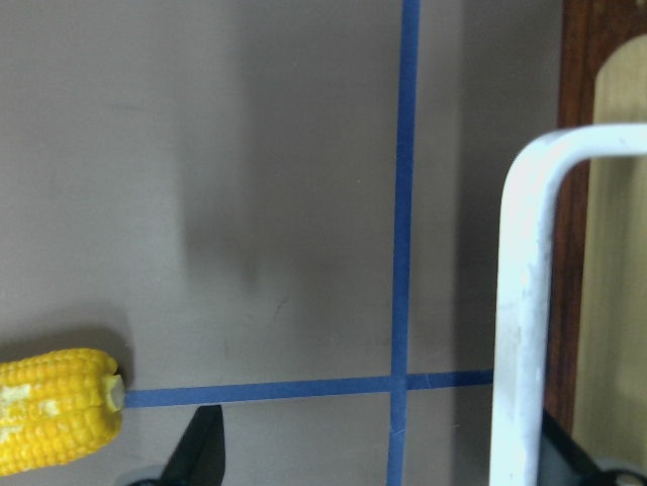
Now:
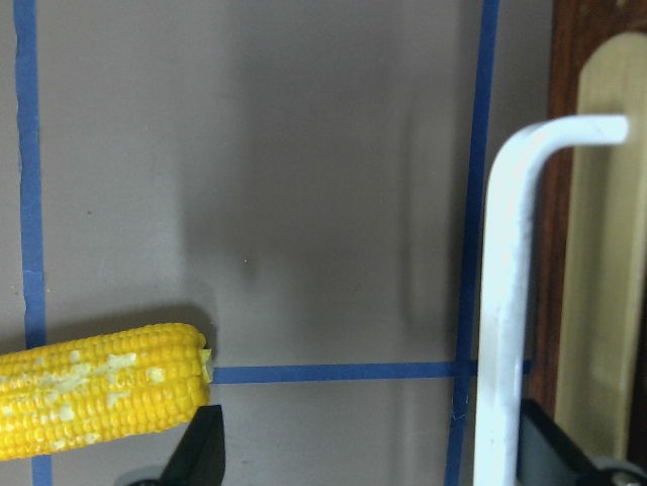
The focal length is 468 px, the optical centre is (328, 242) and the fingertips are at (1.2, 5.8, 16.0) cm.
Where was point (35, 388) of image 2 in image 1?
out of view
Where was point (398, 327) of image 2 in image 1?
[329, 342]
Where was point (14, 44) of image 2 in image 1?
out of view
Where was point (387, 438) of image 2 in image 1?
[323, 457]
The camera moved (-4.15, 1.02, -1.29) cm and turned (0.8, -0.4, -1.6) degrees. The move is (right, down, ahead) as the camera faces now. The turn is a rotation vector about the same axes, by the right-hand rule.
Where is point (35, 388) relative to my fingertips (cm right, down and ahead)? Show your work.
Match in image 1: out of view, so can't triangulate
Depth by eye ~ 20.5 cm
Right of the camera = (x - centre x) * depth / focal length = (35 - 328) * 20.5 / 468 = -12.8 cm
Down from the camera = (y - centre y) * depth / focal length = (388 - 242) * 20.5 / 468 = 6.4 cm
From the fingertips = (right, down, depth) - fingertips = (-12.8, 6.4, 20.5) - (1.2, 5.8, 16.0) = (-14.0, 0.6, 4.5) cm
Would the fingertips close on that exact spot? no
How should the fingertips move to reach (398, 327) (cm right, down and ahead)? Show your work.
Match in image 1: (329, 342)
Lens distortion: small
Corrected for the turn = (329, 342) rotated by (-0.8, 0.4, 1.6) degrees = (329, 349)
Parallax in x = 329 - 398 = -69 px
Pixels from centre = 329 - 328 = 1 px
Depth = (focal length * move right - pixels from centre * move ahead) / parallax = (468 * (-4.15) - 1 * (-1.29)) / (-69) = (-1942.2 - (-1.29)) / (-69) = -1940.91 / (-69) = 28.1 cm
Right of the camera = (x - centre x) * depth / focal length = (398 - 328) * 28.1 / 468 = 4.2 cm
Down from the camera = (y - centre y) * depth / focal length = (327 - 242) * 28.1 / 468 = 5.1 cm
From the fingertips = (right, down, depth) - fingertips = (4.2, 5.1, 28.1) - (1.2, 5.8, 16.0) = (3.0, -0.7, 12.1) cm
Would the fingertips close on that exact spot? no
